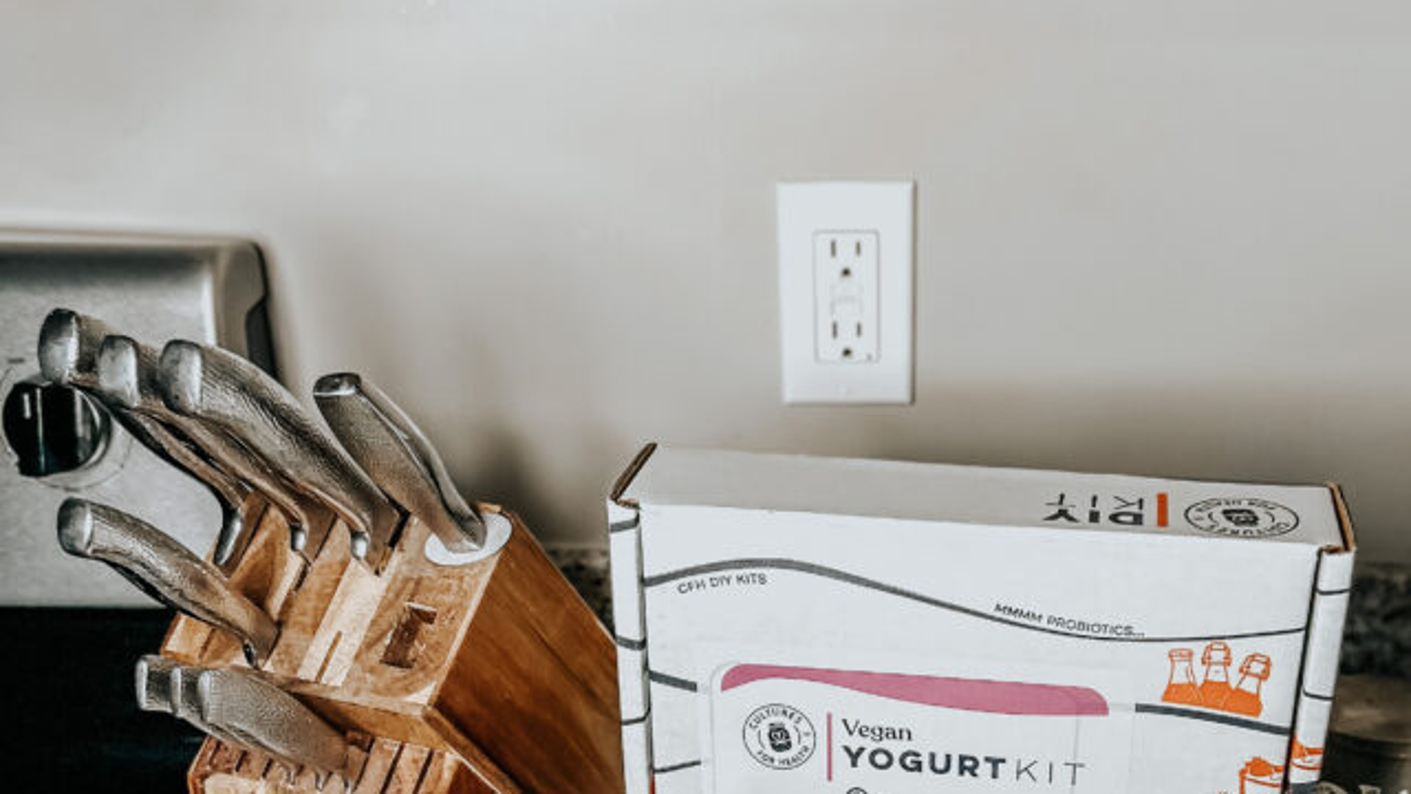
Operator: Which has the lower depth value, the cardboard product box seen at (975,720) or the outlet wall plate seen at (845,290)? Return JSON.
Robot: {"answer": "cardboard product box"}
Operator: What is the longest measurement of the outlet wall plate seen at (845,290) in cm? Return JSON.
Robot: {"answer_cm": 10.3}
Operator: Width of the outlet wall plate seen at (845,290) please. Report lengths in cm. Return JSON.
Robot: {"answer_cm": 6.2}
